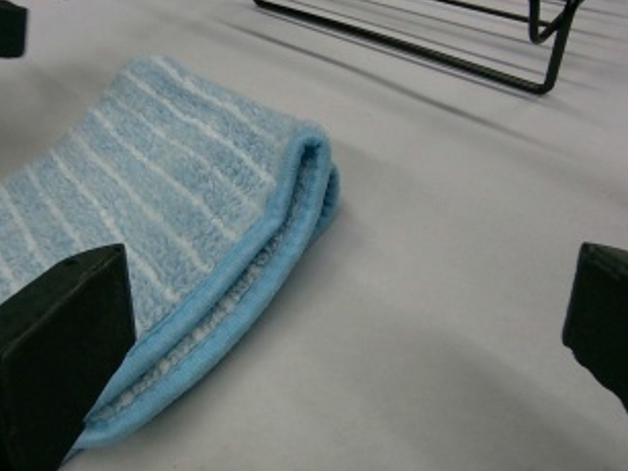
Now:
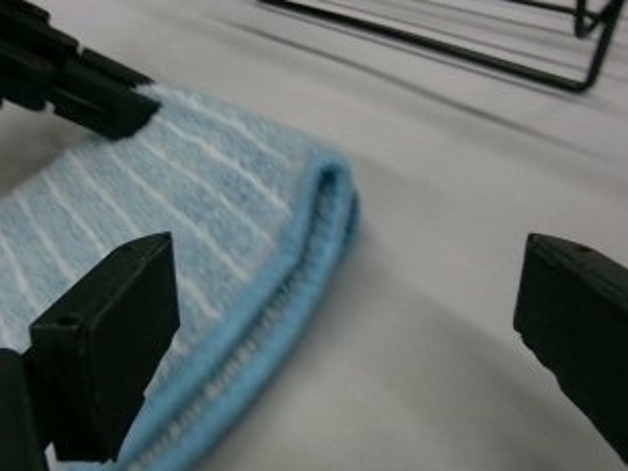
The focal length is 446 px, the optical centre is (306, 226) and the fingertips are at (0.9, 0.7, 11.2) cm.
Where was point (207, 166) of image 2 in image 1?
[204, 144]
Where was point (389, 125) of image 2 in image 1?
[370, 118]
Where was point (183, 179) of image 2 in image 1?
[181, 154]
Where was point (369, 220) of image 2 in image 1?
[347, 198]
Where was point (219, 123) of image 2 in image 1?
[215, 106]
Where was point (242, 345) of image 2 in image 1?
[227, 296]
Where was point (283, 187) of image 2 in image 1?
[271, 163]
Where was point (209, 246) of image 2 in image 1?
[203, 212]
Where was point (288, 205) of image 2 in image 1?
[274, 178]
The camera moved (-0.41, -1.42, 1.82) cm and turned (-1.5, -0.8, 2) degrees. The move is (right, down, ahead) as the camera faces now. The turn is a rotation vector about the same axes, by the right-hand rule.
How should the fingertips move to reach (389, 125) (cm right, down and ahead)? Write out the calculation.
In image 1: (370, 118)
Lens distortion: small
Corrected for the turn = (370, 118) rotated by (1.5, 0.8, -2) degrees = (373, 103)
Parallax in y = 103 − 125 = -22 px
Pixels from centre = 103 − 226 = -123 px
Depth = (focal length × move down − pixels from centre × move ahead) / parallax = (446 × (-1.42) − (-123) × 1.82) / (-22) = (-633.32 − (-223.86)) / (-22) = -409.46 / (-22) = 18.6 cm
Right of the camera = (x − centre x) × depth / focal length = (389 − 306) × 18.6 / 446 = 3.5 cm
Down from the camera = (y − centre y) × depth / focal length = (125 − 226) × 18.6 / 446 = -4.2 cm
Offset = (right, down, depth) − fingertips = (3.5, -4.2, 18.6) − (0.9, 0.7, 11.2) = (2.6, -4.9, 7.4) cm
Between the fingers? no
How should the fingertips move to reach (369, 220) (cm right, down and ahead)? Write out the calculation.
In image 1: (347, 198)
Lens distortion: small
Corrected for the turn = (347, 198) rotated by (1.5, 0.8, -2) degrees = (352, 185)
Parallax in y = 185 − 220 = -35 px
Pixels from centre = 185 − 226 = -41 px
Depth = (focal length × move down − pixels from centre × move ahead) / parallax = (446 × (-1.42) − (-41) × 1.82) / (-35) = (-633.32 − (-74.62)) / (-35) = -558.7 / (-35) = 16.0 cm
Right of the camera = (x − centre x) × depth / focal length = (369 − 306) × 16.0 / 446 = 2.3 cm
Down from the camera = (y − centre y) × depth / focal length = (220 − 226) × 16.0 / 446 = -0.2 cm
Offset = (right, down, depth) − fingertips = (2.3, -0.2, 16.0) − (0.9, 0.7, 11.2) = (1.4, -0.9, 4.8) cm
Between the fingers? no
